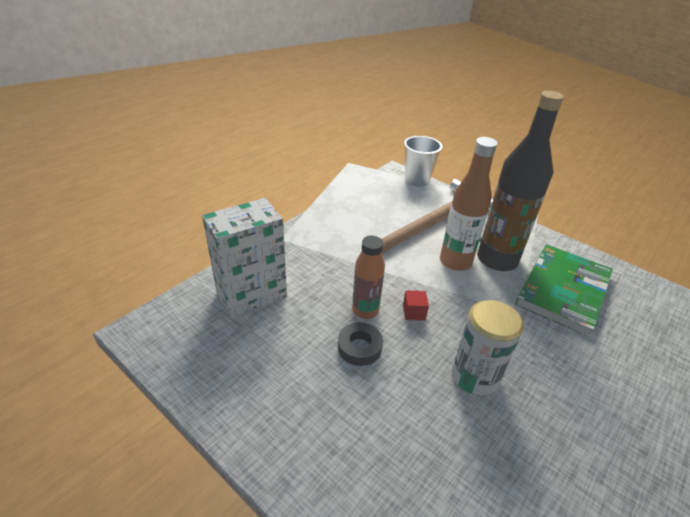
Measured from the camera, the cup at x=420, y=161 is 98.0 cm away.
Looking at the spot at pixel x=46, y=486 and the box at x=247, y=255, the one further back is the spot at pixel x=46, y=486.
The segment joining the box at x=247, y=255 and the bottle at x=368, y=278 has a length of 17.5 cm.
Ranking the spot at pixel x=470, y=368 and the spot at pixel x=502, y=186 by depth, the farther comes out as the spot at pixel x=502, y=186.
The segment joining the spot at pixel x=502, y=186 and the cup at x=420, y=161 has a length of 27.0 cm.
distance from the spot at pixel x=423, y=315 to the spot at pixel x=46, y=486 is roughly 109.7 cm
